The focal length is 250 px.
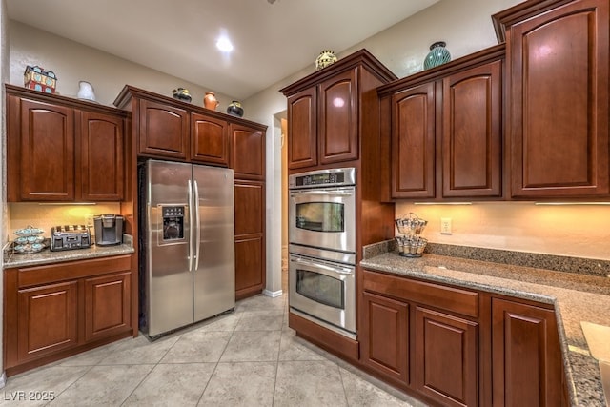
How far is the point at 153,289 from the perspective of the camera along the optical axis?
96.7 inches

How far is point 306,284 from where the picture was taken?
234cm

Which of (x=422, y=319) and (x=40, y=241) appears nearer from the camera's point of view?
(x=422, y=319)

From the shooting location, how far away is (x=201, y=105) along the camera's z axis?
12.1 feet

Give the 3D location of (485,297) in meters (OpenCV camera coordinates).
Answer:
(1.02, 0.53, 1.41)

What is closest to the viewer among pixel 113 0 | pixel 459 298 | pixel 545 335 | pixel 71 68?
pixel 545 335

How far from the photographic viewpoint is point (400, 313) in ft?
5.71

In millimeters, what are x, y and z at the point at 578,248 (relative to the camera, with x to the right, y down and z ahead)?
(1738, 285, 1590)

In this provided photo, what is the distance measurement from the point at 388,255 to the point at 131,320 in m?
2.56

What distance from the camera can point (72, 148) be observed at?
7.71 feet

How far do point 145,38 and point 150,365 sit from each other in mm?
3123

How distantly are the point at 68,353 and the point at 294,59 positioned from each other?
3683 mm

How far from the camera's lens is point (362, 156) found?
6.35ft

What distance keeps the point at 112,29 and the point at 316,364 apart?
3676 mm

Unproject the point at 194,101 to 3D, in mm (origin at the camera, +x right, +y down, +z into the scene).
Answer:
(-1576, -1460, 3576)

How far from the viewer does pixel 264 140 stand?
144 inches

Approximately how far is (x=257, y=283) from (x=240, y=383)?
1738 mm

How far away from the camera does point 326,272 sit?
2135 mm

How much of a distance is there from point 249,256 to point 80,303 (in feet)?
5.75

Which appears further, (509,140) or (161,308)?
(161,308)

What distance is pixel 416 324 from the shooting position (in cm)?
167

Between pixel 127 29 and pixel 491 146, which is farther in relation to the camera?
pixel 127 29

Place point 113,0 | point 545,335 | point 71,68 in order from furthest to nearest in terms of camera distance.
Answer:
point 71,68, point 113,0, point 545,335
